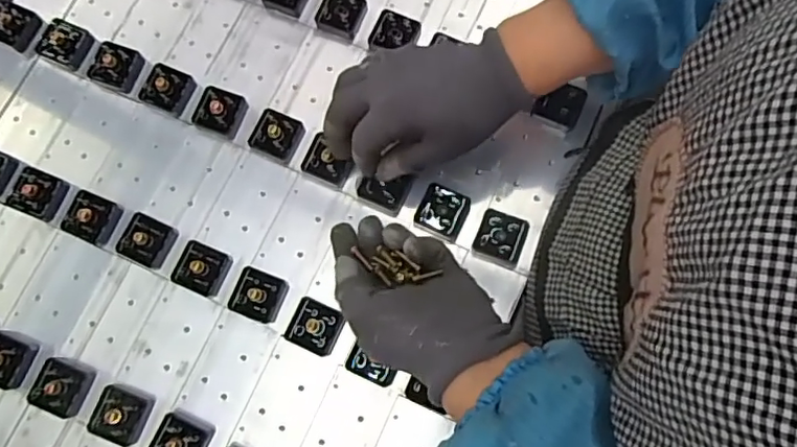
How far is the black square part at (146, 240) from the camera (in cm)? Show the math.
Edge pixels: (124, 230), (169, 252)
Actual size ≈ 3.9 cm
Size in pixels = √((169 − 124)² + (252 − 230)²) = 50 px
Focal length ≈ 600 px
Depth = focal length × actual size / size in pixels = 600 × 3.9 / 50 = 46.8 cm
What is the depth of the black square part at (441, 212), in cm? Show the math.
Edge pixels: (421, 200), (464, 222)
Actual size ≈ 3.7 cm
Size in pixels = √((464 − 421)² + (222 − 200)²) = 48 px
Depth = focal length × actual size / size in pixels = 600 × 3.7 / 48 = 46.2 cm
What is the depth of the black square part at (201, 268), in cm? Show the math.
Edge pixels: (179, 259), (224, 279)
Actual size ≈ 3.8 cm
Size in pixels = √((224 − 179)² + (279 − 259)²) = 49 px
Depth = focal length × actual size / size in pixels = 600 × 3.8 / 49 = 46.5 cm
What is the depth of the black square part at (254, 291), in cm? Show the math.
Edge pixels: (236, 285), (282, 305)
Actual size ≈ 3.8 cm
Size in pixels = √((282 − 236)² + (305 − 285)²) = 50 px
Depth = focal length × actual size / size in pixels = 600 × 3.8 / 50 = 45.6 cm
